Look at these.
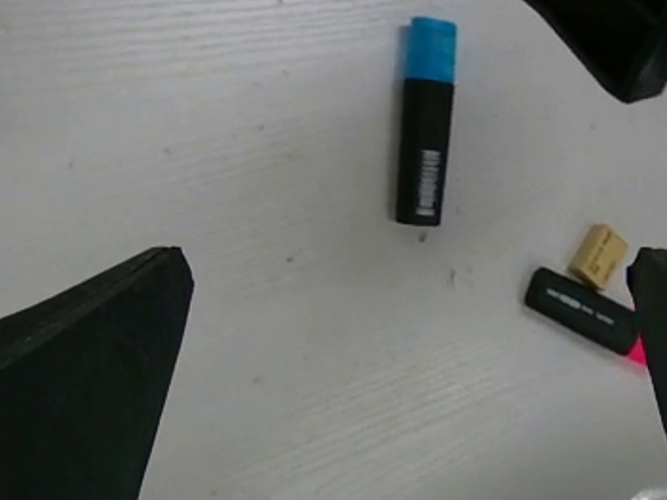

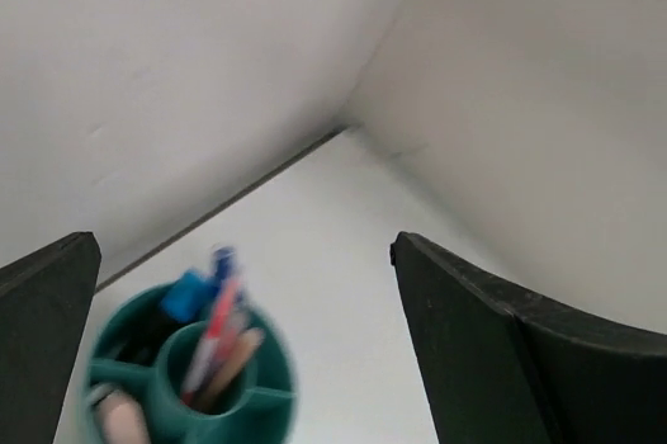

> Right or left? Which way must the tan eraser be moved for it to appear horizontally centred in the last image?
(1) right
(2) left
(1) right
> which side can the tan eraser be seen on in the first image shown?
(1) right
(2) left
(1) right
